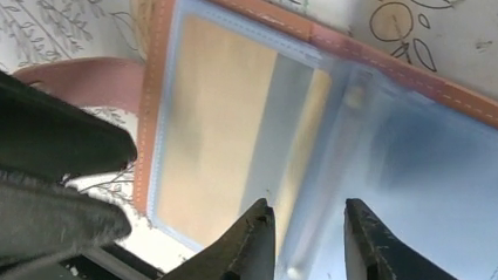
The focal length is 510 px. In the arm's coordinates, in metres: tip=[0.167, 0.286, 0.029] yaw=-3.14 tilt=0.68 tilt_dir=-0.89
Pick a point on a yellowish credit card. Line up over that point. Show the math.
Yellowish credit card: pixel (207, 127)
Where the gripper would land: (336, 186)
Offset right in the picture: about -0.051 m
Offset up in the picture: about 0.013 m
Picture right, in the arm's axes = (cos(yaw), sin(yaw)) = (cos(-3.14), sin(-3.14)) = (-1.000, -0.002)
Picture up, in the arm's axes = (-sin(yaw), cos(yaw)) = (0.002, -1.000)
Move = offset right * picture right + offset up * picture up = -0.051 * (-1.000, -0.002) + 0.013 * (0.002, -1.000) = (0.051, -0.013) m
Goal = tip + move = (0.167, 0.286) + (0.051, -0.013) = (0.218, 0.273) m
Distance to move = sqrt(0.051^2 + (-0.013)^2) = 0.053 m
Lined up before the move (within 0.02 m)? 0.053 >= 0.02, so no
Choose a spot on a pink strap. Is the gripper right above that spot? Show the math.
Pink strap: pixel (86, 77)
Where the gripper would land: (336, 186)
Offset right in the picture: about -0.100 m
Offset up in the picture: about 0.028 m
Picture right, in the arm's axes = (cos(yaw), sin(yaw)) = (cos(-3.14), sin(-3.14)) = (-1.000, -0.002)
Picture up, in the arm's axes = (-sin(yaw), cos(yaw)) = (0.002, -1.000)
Move = offset right * picture right + offset up * picture up = -0.100 * (-1.000, -0.002) + 0.028 * (0.002, -1.000) = (0.100, -0.028) m
Goal = tip + move = (0.167, 0.286) + (0.100, -0.028) = (0.267, 0.258) m
Distance to move = sqrt(0.100^2 + (-0.028)^2) = 0.104 m
Lined up (within 0.02 m)? 0.104 >= 0.02, so no
